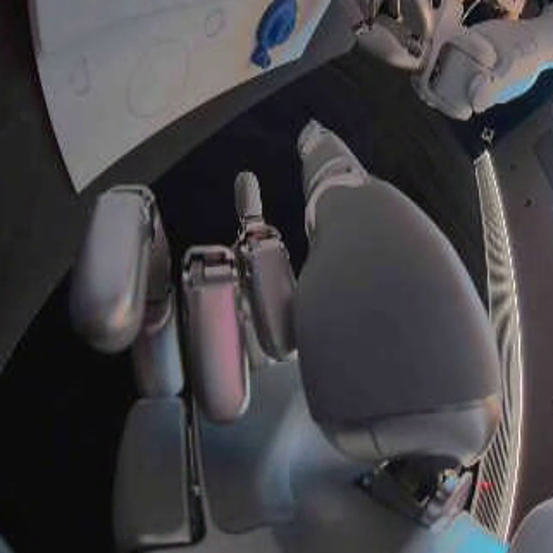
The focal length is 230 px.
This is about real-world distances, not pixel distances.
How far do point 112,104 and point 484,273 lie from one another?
8.594 ft

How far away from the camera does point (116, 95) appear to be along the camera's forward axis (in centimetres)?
12.9

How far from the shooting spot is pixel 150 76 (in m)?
0.144

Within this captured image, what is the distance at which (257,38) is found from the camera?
0.688 feet

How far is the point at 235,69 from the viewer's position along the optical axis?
231 millimetres

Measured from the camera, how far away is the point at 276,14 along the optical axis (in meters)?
0.183

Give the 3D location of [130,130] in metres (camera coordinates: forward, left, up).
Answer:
(0.168, 0.134, 0.096)

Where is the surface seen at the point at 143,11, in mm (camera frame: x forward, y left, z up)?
(95, 92, 126)

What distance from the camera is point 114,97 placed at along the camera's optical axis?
129 mm

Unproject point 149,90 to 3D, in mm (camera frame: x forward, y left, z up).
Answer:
(154, 112, 117)

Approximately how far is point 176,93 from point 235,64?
0.276 feet

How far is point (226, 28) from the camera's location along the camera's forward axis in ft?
0.541

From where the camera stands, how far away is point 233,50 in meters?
0.201

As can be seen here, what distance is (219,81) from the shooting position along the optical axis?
0.227m
